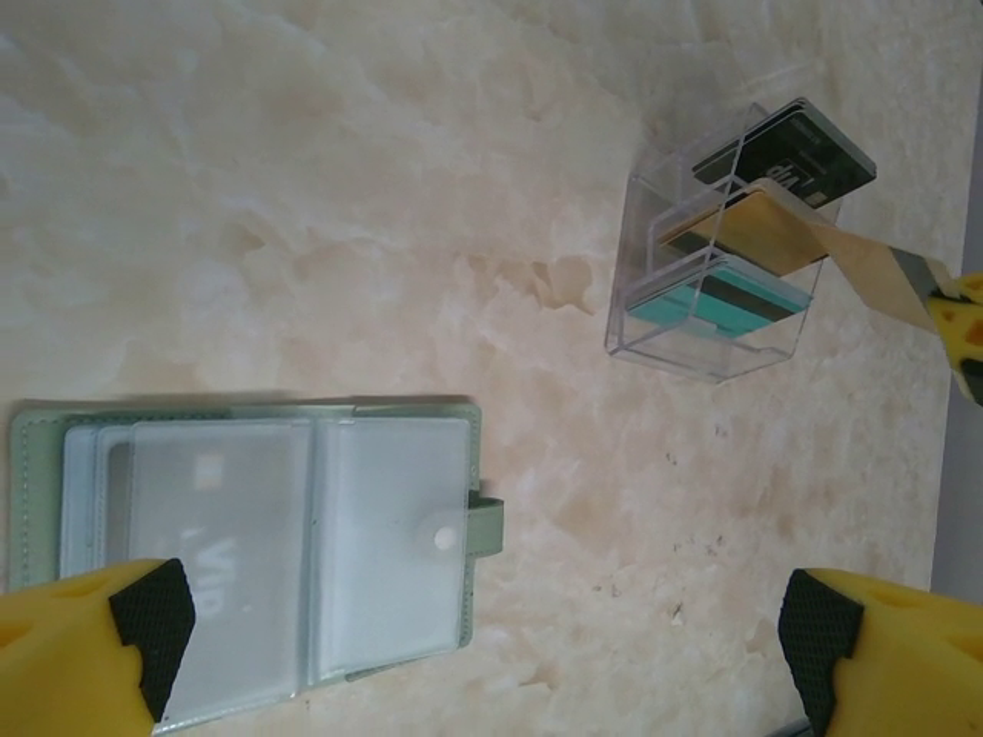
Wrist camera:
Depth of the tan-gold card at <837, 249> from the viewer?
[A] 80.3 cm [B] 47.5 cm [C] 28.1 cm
[C]
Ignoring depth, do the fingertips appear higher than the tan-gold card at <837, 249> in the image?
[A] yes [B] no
[B]
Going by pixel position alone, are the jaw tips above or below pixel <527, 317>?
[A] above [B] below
[B]
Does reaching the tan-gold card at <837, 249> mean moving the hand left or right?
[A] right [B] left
[A]
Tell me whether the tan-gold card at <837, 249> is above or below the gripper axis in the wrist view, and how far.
0.1 cm up.
